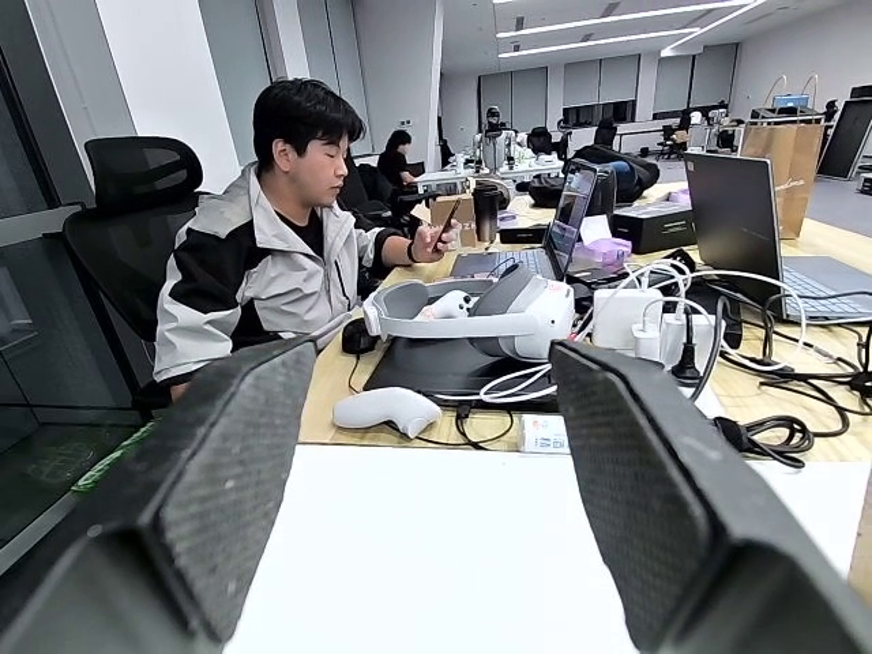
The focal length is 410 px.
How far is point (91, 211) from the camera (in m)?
0.93
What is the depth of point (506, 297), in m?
0.51
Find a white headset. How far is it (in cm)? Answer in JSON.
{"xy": [522, 312], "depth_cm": 49.7}
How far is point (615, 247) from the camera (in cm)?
93.1
